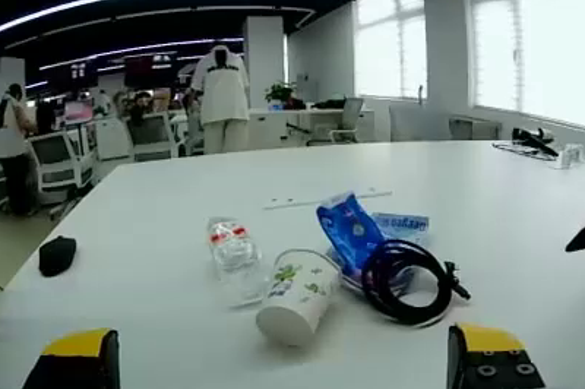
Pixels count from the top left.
- What's the camera's distance to the blue packet at (354,230) (inches)?
- 15.2 inches
- What's the distance from my viewpoint to the flat blue-and-white packet at (404,224) (inches)?
- 18.3 inches
- Which of the two, the black mouse or the white paper cup, is further from the camera?
- the black mouse
